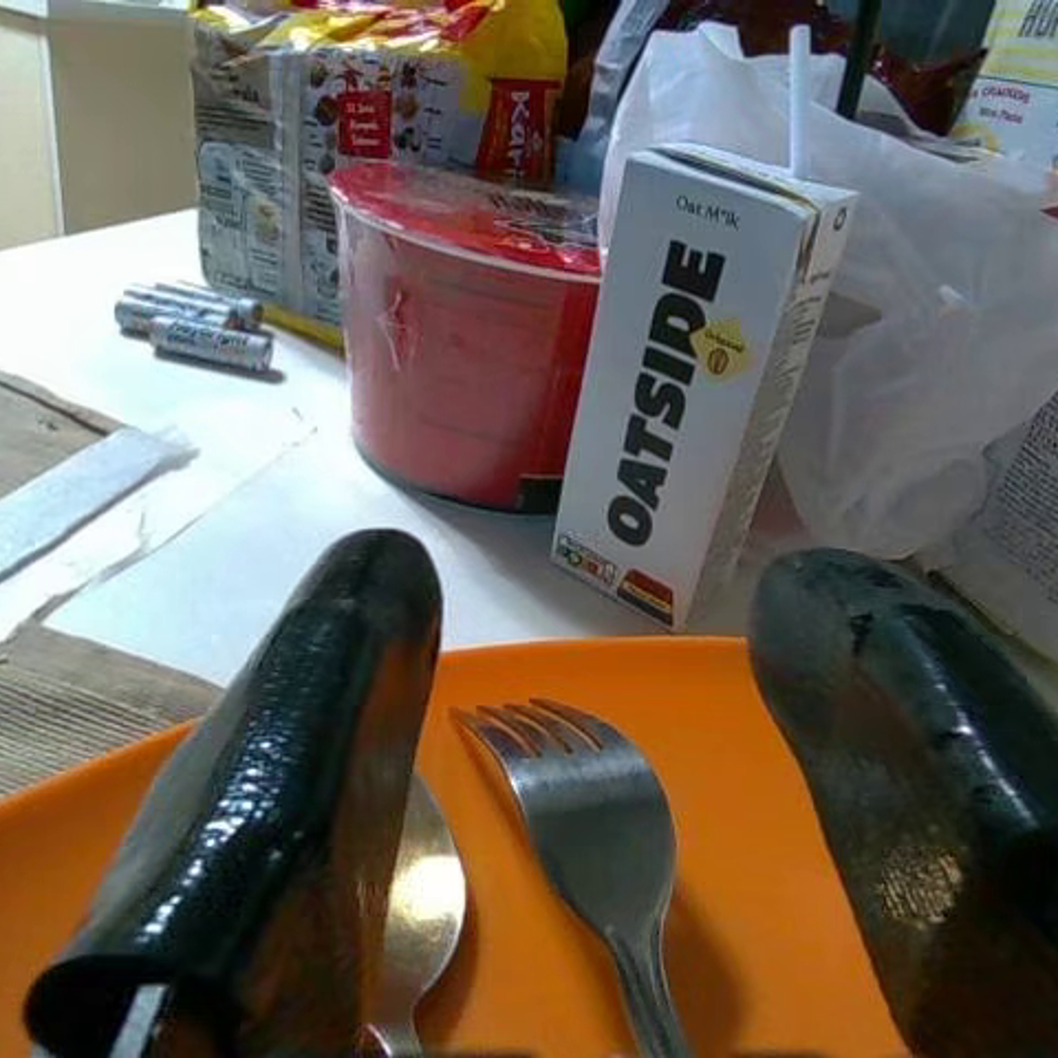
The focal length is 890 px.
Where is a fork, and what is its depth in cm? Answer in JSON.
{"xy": [587, 825], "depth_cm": 14.9}
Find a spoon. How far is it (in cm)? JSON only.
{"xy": [413, 891], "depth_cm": 13.9}
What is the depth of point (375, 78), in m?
0.315
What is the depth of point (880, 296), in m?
0.208
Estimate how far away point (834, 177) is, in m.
0.199
